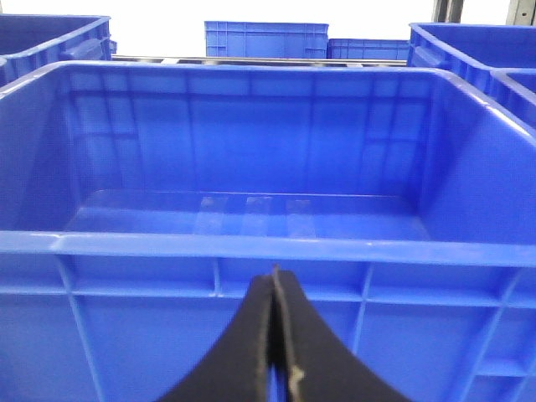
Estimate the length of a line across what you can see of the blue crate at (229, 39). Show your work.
Actual size ≈ 42.1 cm
Edge pixels: (206, 38), (326, 41)
Size in pixels = √((326 - 206)² + (41 - 38)²) = 120 px
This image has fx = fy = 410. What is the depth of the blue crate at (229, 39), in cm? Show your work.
Depth = focal length × actual size / size in pixels = 410 × 42.1 / 120 = 143.8 cm
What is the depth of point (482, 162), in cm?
35.1
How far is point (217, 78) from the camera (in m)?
0.447
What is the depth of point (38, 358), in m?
0.218
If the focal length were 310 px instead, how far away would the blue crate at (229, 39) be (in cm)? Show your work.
Depth = focal length × actual size / size in pixels = 310 × 42.1 / 120 = 108.8 cm
